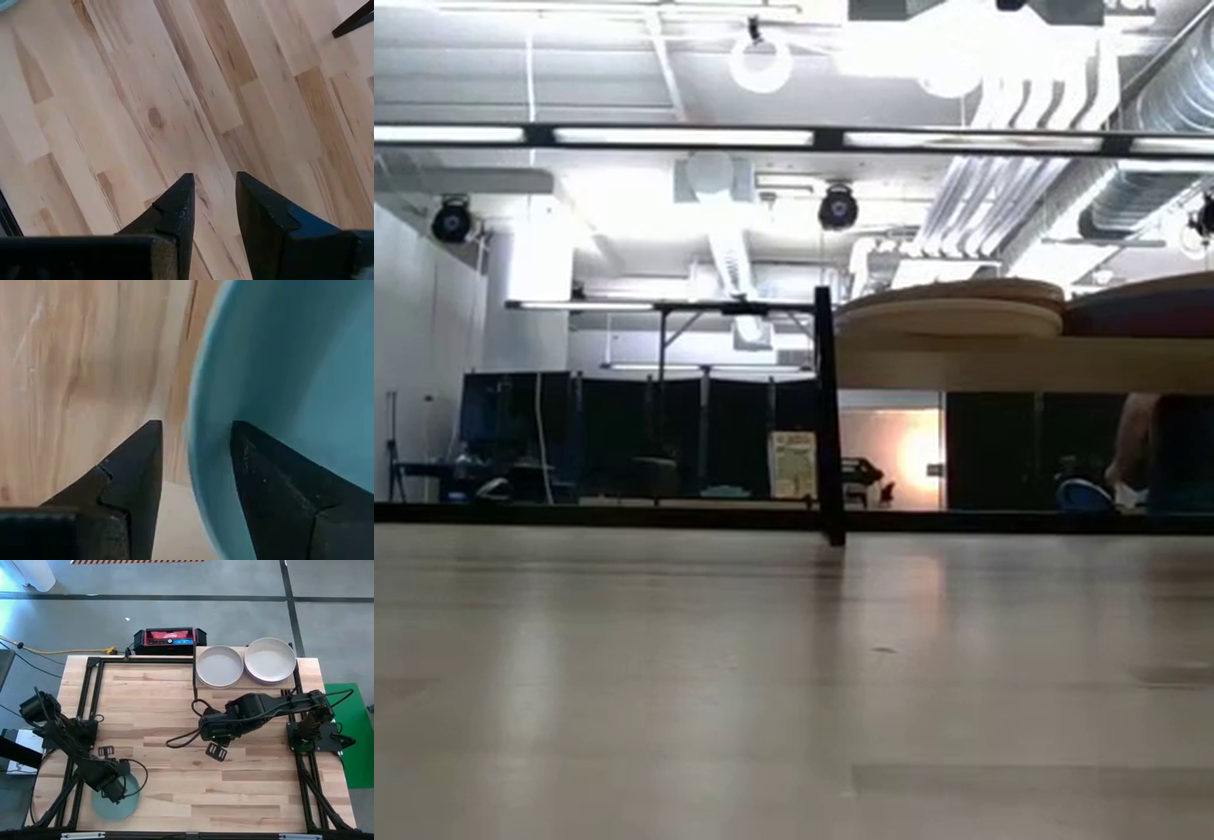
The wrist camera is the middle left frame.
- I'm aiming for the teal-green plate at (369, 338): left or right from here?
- Right.
